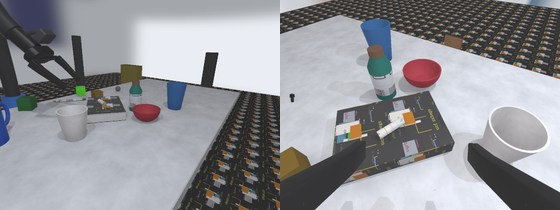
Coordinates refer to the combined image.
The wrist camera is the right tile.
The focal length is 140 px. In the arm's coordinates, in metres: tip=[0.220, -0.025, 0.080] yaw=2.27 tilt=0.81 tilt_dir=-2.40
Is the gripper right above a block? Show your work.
Block: at (292, 162)
Where the gripper would land if it went straight down: (419, 182)
Error right in the picture ≈ -0.187 m
Error up in the picture ≈ 0.015 m
Picture right, in the arm's axes = (cos(yaw), sin(yaw)) = (cos(2.27), sin(2.27)) = (-0.644, 0.765)
Picture up, in the arm's axes = (-sin(yaw), cos(yaw)) = (-0.765, -0.644)
Move = error right · picture right + error up · picture up = -0.187 · (-0.644, 0.765) + 0.015 · (-0.765, -0.644) = (0.109, -0.153) m
New position = tip + move = (0.220, -0.025) + (0.109, -0.153) = (0.329, -0.178) m
Length of the move = √(0.109² + (-0.153)²) = 0.188 m
Lined up (within 0.02 m)? 0.188 ≥ 0.02, so no
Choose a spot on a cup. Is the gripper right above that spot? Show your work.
Cup: at (514, 133)
Where the gripper would land if it went straight down: (419, 182)
Error right in the picture ≈ 0.164 m
Error up in the picture ≈ 0.070 m
Picture right, in the arm's axes = (cos(yaw), sin(yaw)) = (cos(2.27), sin(2.27)) = (-0.644, 0.765)
Picture up, in the arm's axes = (-sin(yaw), cos(yaw)) = (-0.765, -0.644)
Move = error right · picture right + error up · picture up = 0.164 · (-0.644, 0.765) + 0.070 · (-0.765, -0.644) = (-0.159, 0.080) m
New position = tip + move = (0.220, -0.025) + (-0.159, 0.080) = (0.061, 0.055) m
Length of the move = √((-0.159)² + 0.080²) = 0.178 m
Lined up (within 0.02 m)? 0.178 ≥ 0.02, so no
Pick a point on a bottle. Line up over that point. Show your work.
Bottle: at (381, 73)
Where the gripper would land if it went straight down: (419, 182)
Error right in the picture ≈ -0.079 m
Error up in the picture ≈ 0.183 m
Picture right, in the arm's axes = (cos(yaw), sin(yaw)) = (cos(2.27), sin(2.27)) = (-0.644, 0.765)
Picture up, in the arm's axes = (-sin(yaw), cos(yaw)) = (-0.765, -0.644)
Move = error right · picture right + error up · picture up = -0.079 · (-0.644, 0.765) + 0.183 · (-0.765, -0.644) = (-0.089, -0.178) m
New position = tip + move = (0.220, -0.025) + (-0.089, -0.178) = (0.131, -0.203) m
Length of the move = √((-0.089)² + (-0.178)²) = 0.199 m
Lined up before moving (within 0.02 m)? 0.199 ≥ 0.02, so no
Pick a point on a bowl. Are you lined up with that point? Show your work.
Bowl: at (421, 72)
Where the gripper would land if it went straight down: (419, 182)
Error right in the picture ≈ 0.003 m
Error up in the picture ≈ 0.282 m
Picture right, in the arm's axes = (cos(yaw), sin(yaw)) = (cos(2.27), sin(2.27)) = (-0.644, 0.765)
Picture up, in the arm's axes = (-sin(yaw), cos(yaw)) = (-0.765, -0.644)
Move = error right · picture right + error up · picture up = 0.003 · (-0.644, 0.765) + 0.282 · (-0.765, -0.644) = (-0.218, -0.179) m
New position = tip + move = (0.220, -0.025) + (-0.218, -0.179) = (0.002, -0.204) m
Length of the move = √((-0.218)² + (-0.179)²) = 0.282 m
Lined up (within 0.02 m)? 0.282 ≥ 0.02, so no
